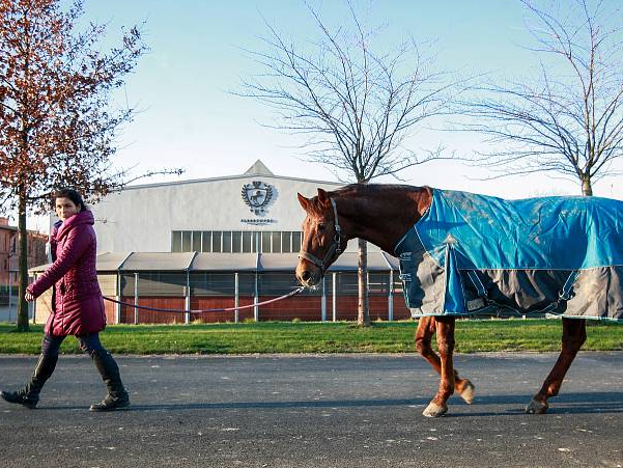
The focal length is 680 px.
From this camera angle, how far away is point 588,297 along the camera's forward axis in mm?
5737

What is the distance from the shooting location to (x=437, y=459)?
14.8 ft

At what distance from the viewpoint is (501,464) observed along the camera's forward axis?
173 inches

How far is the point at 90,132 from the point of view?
16490mm

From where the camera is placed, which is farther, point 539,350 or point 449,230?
point 539,350

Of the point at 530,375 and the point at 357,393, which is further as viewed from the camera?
the point at 530,375

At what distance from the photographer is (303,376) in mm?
8510

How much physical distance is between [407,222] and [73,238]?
305 cm

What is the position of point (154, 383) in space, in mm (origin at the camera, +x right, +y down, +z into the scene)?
(-1803, 1721, 7935)

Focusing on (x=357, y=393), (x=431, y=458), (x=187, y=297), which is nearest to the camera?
(x=431, y=458)

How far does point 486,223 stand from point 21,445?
405 centimetres

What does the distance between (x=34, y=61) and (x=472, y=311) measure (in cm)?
1378

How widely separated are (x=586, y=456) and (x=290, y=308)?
24669 millimetres

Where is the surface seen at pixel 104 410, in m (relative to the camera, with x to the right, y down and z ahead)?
(-1.86, 1.58, 6.19)

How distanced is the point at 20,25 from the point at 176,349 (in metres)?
9.39

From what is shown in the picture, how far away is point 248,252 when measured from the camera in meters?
39.3

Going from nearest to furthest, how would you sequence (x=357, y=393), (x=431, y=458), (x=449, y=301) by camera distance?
(x=431, y=458) → (x=449, y=301) → (x=357, y=393)

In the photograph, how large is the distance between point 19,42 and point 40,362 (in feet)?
39.2

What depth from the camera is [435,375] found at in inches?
335

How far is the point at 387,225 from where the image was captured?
6173 mm

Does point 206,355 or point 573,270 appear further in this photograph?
point 206,355

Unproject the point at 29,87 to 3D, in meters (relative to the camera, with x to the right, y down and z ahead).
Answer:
(-6.50, -3.37, 15.88)

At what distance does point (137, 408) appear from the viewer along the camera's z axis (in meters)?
6.35
